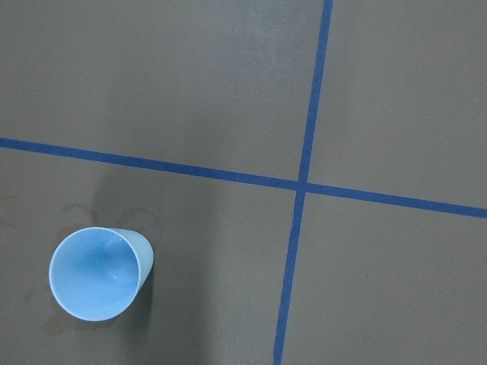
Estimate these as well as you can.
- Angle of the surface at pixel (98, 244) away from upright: 12°
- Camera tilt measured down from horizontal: 88°
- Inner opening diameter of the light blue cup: 71mm
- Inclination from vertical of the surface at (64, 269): 10°
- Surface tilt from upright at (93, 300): 3°
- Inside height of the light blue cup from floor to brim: 80mm
